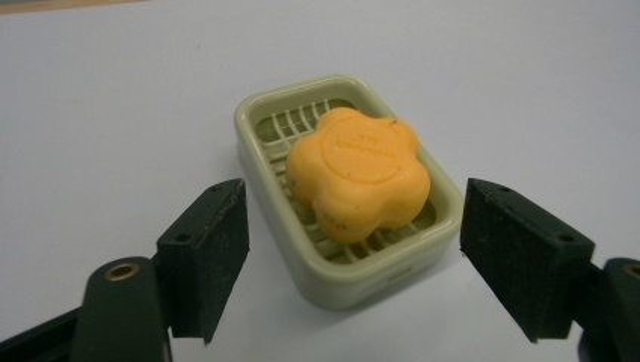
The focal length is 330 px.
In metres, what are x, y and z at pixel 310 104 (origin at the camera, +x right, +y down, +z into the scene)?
(-0.006, -0.047, 0.201)

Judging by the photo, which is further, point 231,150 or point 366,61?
point 366,61

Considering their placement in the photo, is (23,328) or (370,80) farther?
(370,80)

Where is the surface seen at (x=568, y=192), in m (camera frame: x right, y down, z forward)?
(0.153, 0.007, 0.200)

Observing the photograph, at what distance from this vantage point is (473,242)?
0.301ft

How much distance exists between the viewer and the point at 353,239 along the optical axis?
0.146 metres

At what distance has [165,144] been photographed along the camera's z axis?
0.666ft

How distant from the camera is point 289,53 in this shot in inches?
10.57

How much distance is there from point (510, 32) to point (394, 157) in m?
0.260

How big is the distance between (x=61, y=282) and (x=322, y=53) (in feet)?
0.755

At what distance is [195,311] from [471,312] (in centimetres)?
13.4

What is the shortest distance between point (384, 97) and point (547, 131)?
0.388 ft

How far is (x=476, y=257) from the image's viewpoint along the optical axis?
91 mm

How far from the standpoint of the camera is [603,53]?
0.989 feet

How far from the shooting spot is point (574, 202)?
0.196 m

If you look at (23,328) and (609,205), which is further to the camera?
(609,205)

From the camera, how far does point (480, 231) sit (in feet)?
0.289

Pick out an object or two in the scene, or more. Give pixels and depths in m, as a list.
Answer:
- orange soap [358,172]: 0.143 m
- pale green dish [273,109]: 0.192 m
